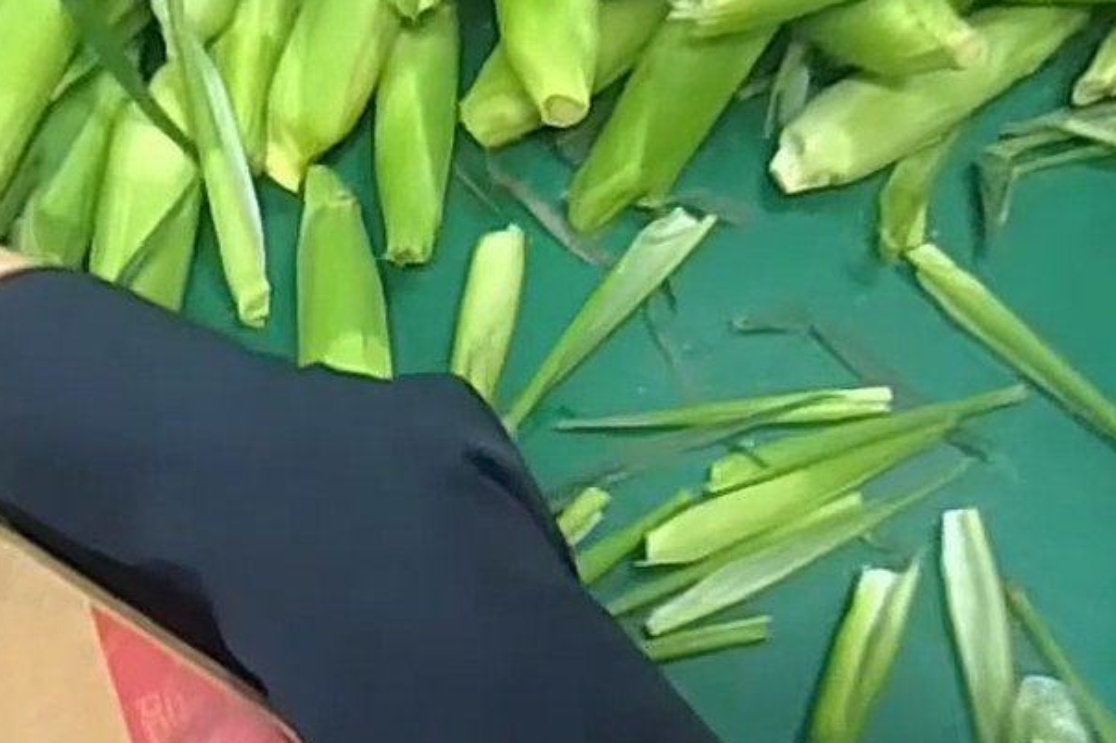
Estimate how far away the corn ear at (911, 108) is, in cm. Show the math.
Opposite edges: (768, 174), (1087, 13)
True span ≈ 21.2 cm
Apparent span = sqrt((1087 - 768)^2 + (174 - 13)^2) = 357 px
Focal length ≈ 1230 px
Distance = focal length * true span / apparent span = 1230 * 21.2 / 357 = 73.0 cm
